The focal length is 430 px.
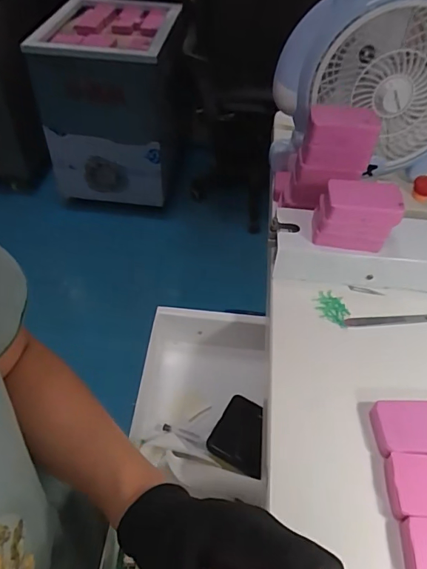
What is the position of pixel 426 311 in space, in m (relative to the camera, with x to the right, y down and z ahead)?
(0.226, 0.029, 0.460)

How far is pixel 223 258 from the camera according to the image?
1.778m

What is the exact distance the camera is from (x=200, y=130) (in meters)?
1.543

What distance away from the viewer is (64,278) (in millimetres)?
1861

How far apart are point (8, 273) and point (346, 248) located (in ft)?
1.063

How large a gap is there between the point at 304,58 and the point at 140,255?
54.71 inches

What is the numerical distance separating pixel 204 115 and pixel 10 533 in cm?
143.5

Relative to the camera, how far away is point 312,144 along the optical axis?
1.529 feet

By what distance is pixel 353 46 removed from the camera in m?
0.591

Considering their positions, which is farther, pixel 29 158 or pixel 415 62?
pixel 29 158

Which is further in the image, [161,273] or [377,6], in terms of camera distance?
[161,273]

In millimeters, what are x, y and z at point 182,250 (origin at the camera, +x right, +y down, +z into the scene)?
(-130, -139, 1792)

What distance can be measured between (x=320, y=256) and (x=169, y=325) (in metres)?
0.192

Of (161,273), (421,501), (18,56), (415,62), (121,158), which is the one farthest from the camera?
(161,273)

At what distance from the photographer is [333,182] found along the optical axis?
440 millimetres

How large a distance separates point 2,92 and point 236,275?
41.79 inches

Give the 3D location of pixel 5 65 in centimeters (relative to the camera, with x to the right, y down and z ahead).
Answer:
(-65.9, -69.1, 138.0)

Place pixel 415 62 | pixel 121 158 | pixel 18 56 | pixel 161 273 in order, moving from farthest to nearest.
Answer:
1. pixel 161 273
2. pixel 121 158
3. pixel 18 56
4. pixel 415 62

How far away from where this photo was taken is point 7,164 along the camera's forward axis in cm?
162.0

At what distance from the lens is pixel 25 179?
164.0 centimetres

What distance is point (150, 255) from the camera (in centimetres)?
183.4

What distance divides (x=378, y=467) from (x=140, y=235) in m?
1.538

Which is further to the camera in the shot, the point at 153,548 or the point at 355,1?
the point at 355,1
